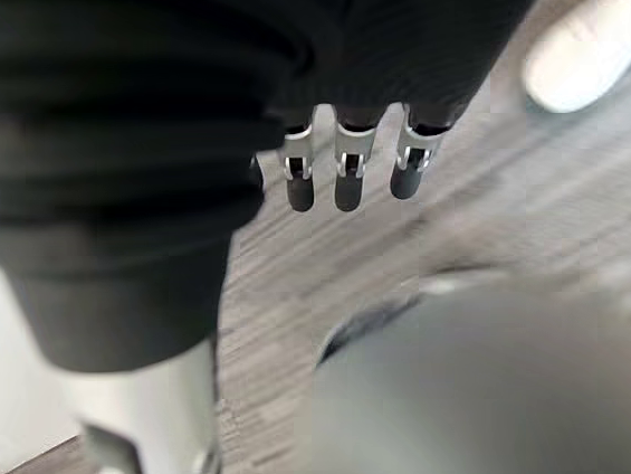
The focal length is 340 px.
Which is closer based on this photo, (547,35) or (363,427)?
(363,427)

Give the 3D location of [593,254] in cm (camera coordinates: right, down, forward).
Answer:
(41.8, 2.7, 52.3)

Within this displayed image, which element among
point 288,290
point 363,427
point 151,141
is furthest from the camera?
point 288,290

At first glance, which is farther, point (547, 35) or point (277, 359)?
point (277, 359)

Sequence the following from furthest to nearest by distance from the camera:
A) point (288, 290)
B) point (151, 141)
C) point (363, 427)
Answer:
point (288, 290) → point (363, 427) → point (151, 141)

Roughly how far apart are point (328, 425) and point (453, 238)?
0.46m

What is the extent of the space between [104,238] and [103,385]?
0.105 feet

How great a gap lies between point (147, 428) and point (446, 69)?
10.3 centimetres

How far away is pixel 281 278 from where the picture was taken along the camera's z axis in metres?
0.65

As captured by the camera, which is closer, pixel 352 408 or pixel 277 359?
pixel 352 408

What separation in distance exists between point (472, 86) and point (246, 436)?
2.600ft

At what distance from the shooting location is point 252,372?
0.68m

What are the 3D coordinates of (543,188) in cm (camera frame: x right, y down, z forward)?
(34.6, -7.3, 53.1)

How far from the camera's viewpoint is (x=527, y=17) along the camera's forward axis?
1.643 feet

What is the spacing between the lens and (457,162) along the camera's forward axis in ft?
1.80

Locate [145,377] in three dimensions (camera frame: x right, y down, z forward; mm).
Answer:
(-34, 28, 65)

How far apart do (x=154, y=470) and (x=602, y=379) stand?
16.9 centimetres

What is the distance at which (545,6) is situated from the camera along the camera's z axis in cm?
49.4

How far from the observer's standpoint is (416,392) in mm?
168

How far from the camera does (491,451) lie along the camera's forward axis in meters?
0.13

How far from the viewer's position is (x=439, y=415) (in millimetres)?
153

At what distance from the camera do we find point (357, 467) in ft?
0.50

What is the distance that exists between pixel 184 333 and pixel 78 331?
0.061ft
